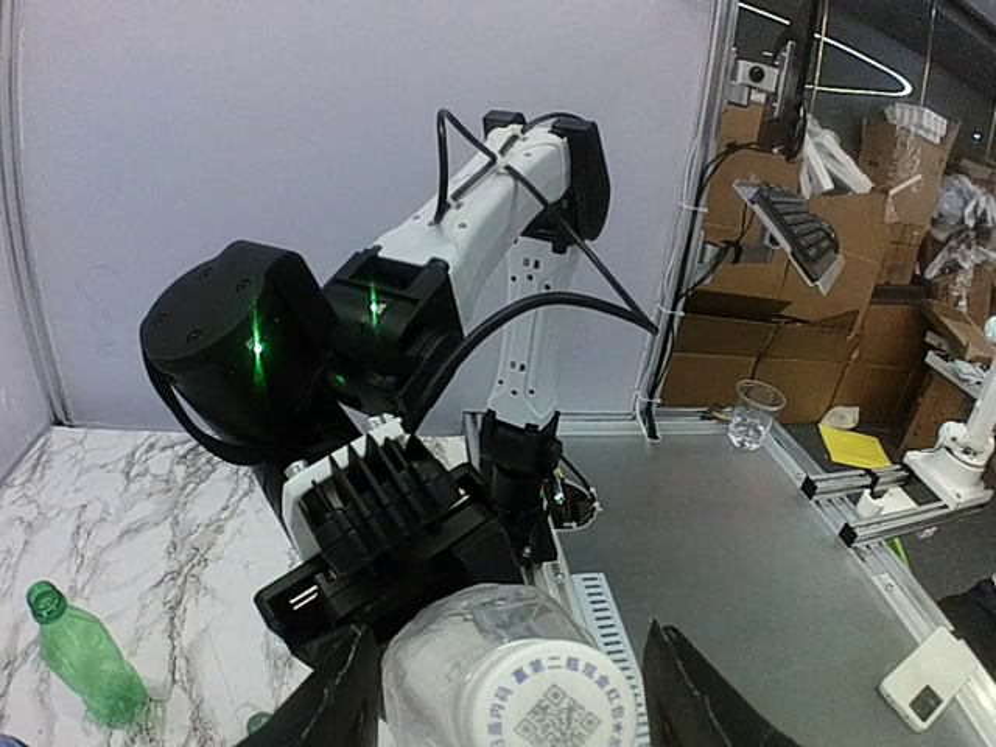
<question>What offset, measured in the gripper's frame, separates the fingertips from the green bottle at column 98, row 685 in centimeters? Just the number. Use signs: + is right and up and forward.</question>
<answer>-32.5, -24.7, 9.2</answer>
